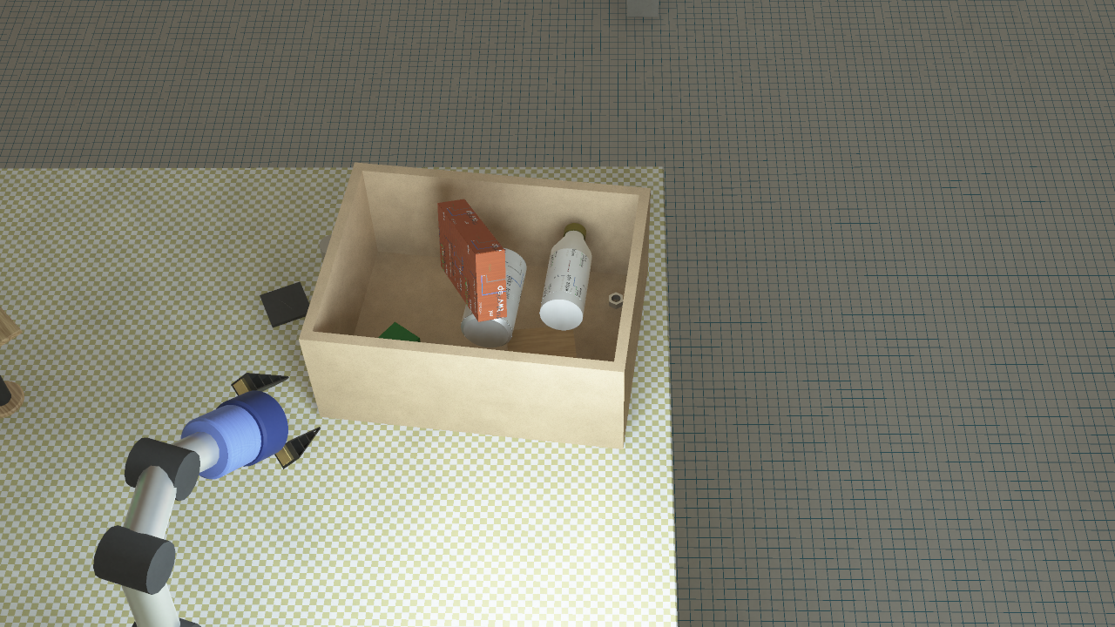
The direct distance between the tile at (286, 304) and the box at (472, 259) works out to 0.38 meters.
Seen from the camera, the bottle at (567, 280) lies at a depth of 1.86 meters.
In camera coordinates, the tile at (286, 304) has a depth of 2.02 meters.
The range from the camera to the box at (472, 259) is 1.77 meters.
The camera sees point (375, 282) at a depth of 2.05 meters.
